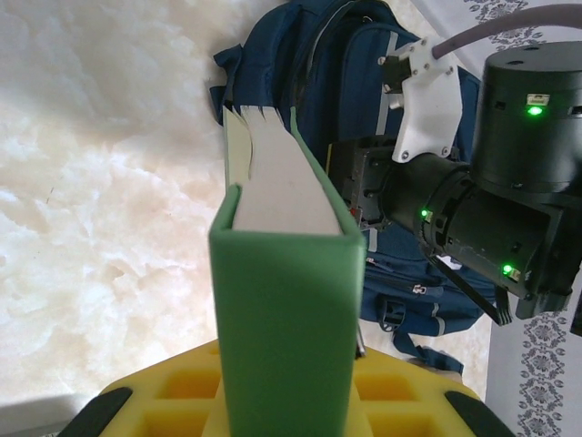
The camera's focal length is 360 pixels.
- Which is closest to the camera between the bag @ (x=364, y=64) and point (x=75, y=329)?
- Point (x=75, y=329)
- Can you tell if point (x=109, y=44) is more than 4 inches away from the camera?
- Yes
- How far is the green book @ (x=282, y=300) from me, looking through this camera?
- 1.8 inches
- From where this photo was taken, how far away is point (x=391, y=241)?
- 14.0 inches
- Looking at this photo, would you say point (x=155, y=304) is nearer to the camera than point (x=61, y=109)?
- No
